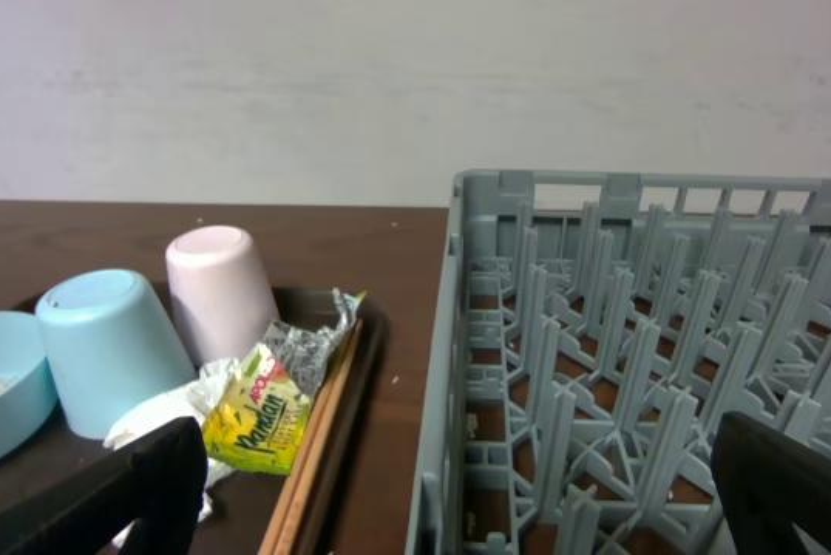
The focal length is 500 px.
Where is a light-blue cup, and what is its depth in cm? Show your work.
Pixel: (118, 359)
Endpoints: (72, 279), (135, 405)
Size in pixels = √((135 - 72)² + (405 - 279)²) = 141 px
Real size ≈ 8.3 cm
Distance from the camera = focal length · real size / size in pixels = 500 · 8.3 / 141 = 29.4 cm
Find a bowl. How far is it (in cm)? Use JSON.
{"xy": [8, 364], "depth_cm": 33.7}
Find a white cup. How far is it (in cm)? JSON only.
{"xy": [224, 309], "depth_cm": 33.6}
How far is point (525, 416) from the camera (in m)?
0.31
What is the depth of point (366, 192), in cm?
60.8
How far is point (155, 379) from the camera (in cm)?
29.8
